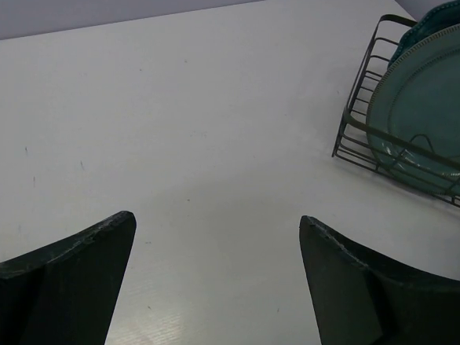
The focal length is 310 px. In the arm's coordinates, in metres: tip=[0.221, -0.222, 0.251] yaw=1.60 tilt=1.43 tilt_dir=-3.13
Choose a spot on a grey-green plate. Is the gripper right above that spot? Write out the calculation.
Grey-green plate: at (424, 103)
Going straight down, the gripper lands at: (201, 309)
Gap right in the image ≈ 0.265 m
Gap up in the image ≈ 0.225 m
Image right, in the arm's axes = (cos(yaw), sin(yaw)) = (cos(1.60), sin(1.60)) = (-0.029, 1.000)
Image up, in the arm's axes = (-sin(yaw), cos(yaw)) = (-1.000, -0.029)
Move = gap right · image right + gap up · image up = 0.265 · (-0.029, 1.000) + 0.225 · (-1.000, -0.029) = (-0.233, 0.258) m
Goal = tip + move = (0.221, -0.222) + (-0.233, 0.258) = (-0.012, 0.036) m
Length of the move = √((-0.233)² + 0.258²) = 0.348 m
Lined up (within 0.02 m)? 0.348 ≥ 0.02, so no
